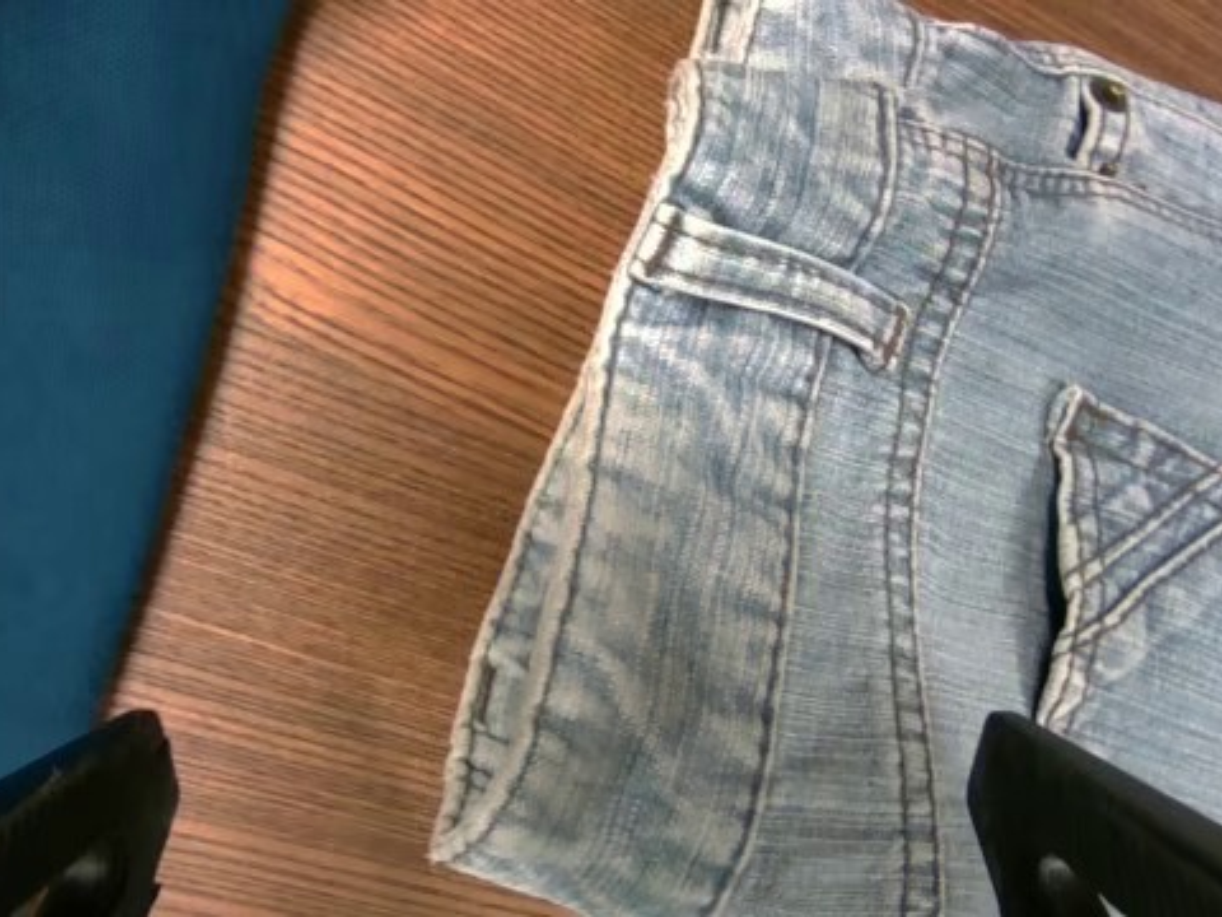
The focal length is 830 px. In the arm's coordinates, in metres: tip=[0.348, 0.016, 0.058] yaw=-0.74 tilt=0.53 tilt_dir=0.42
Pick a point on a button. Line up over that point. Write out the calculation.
Button: at (1106, 90)
Spot straight below the gripper: (498, 648)
Error right in the picture ≈ 0.136 m
Error up in the picture ≈ 0.121 m
Picture right, in the arm's axes = (cos(yaw), sin(yaw)) = (cos(-0.74), sin(-0.74)) = (0.738, -0.674)
Picture up, in the arm's axes = (-sin(yaw), cos(yaw)) = (0.674, 0.738)
Move = error right × picture right + error up × picture up = 0.136 × (0.738, -0.674) + 0.121 × (0.674, 0.738) = (0.182, -0.002) m
Goal = tip + move = (0.348, 0.016) + (0.182, -0.002) = (0.530, 0.014) m
Distance to move = √(0.182² + (-0.002)²) = 0.182 m
Lined up to begin with (within 0.02 m)? 0.182 ≥ 0.02, so no
